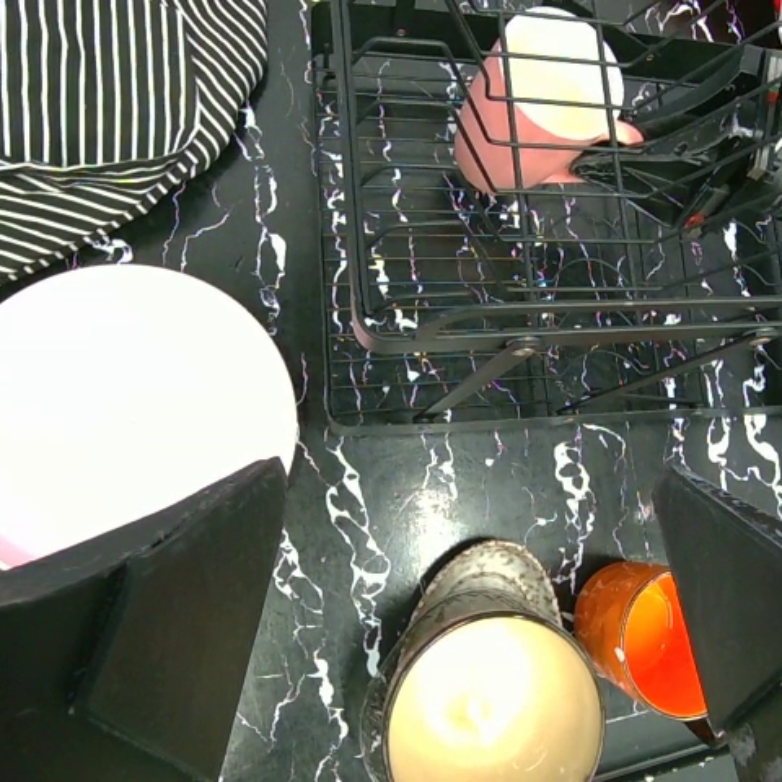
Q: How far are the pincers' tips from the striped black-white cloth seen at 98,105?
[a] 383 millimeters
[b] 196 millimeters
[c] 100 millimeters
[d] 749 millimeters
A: [a]
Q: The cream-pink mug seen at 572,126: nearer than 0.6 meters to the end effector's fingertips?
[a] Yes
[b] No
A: [a]
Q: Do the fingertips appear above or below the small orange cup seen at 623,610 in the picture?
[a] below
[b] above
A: [b]
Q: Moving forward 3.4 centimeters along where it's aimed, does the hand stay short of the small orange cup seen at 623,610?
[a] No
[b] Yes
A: [b]
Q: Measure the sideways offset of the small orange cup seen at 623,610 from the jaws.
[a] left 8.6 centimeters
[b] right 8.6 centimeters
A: [b]
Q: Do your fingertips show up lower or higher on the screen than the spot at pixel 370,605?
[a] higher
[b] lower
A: [a]
